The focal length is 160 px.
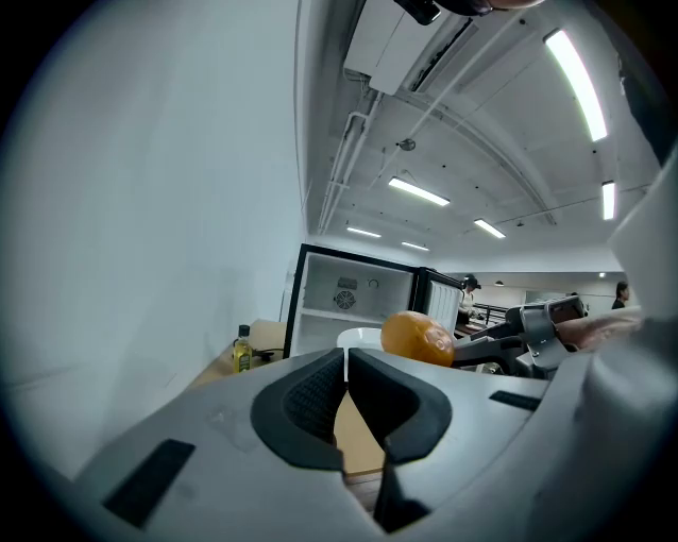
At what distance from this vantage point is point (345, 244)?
5.068 meters

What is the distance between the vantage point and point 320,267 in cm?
67.0

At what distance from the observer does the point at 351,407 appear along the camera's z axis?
39.6 centimetres

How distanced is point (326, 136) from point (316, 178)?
3.082ft

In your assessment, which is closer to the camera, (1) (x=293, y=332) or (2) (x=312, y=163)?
(1) (x=293, y=332)

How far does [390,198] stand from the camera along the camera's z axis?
372.4 cm

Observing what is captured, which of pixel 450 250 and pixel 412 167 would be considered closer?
pixel 412 167

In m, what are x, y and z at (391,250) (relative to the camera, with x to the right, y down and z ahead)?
(1.748, -0.691, 5.159)

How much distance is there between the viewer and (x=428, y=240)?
501.9 centimetres

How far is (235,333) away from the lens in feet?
2.208

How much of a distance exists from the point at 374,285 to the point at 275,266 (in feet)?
3.398

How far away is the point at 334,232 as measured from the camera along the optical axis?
5056 millimetres

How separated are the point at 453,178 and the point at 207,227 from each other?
376.5 cm

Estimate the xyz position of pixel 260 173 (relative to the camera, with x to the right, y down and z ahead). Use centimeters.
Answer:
(-36.4, -45.3, 63.8)

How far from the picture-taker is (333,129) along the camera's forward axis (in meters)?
1.942

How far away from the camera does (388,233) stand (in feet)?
16.816

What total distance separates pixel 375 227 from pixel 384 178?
6.814 feet

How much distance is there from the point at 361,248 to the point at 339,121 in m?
3.683

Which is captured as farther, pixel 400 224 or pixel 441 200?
pixel 400 224

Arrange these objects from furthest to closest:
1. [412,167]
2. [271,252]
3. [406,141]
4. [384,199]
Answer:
[384,199] > [412,167] > [406,141] > [271,252]

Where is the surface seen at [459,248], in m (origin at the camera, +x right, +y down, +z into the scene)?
(4.129, -0.784, 4.709)

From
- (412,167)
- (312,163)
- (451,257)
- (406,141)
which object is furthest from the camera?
(451,257)

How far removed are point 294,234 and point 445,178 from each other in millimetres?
3066
